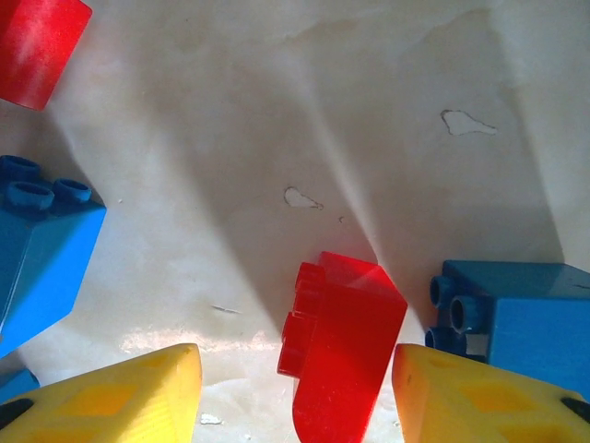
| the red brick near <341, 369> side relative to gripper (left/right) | right |
